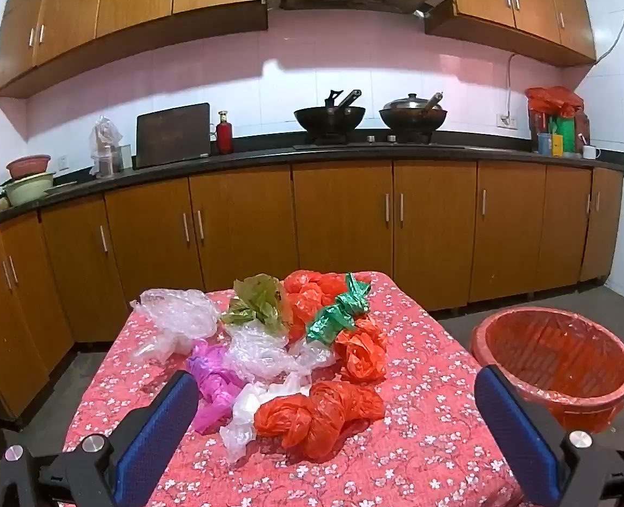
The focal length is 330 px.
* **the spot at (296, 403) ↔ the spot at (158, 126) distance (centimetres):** 169.1
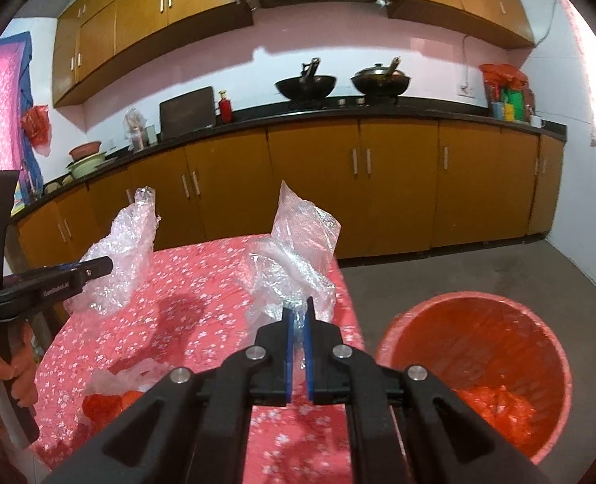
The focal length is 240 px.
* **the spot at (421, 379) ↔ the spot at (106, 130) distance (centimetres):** 230.4
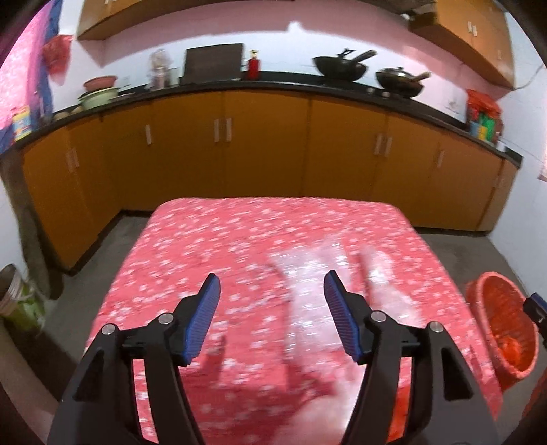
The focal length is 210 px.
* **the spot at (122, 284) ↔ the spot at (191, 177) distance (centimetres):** 86.3
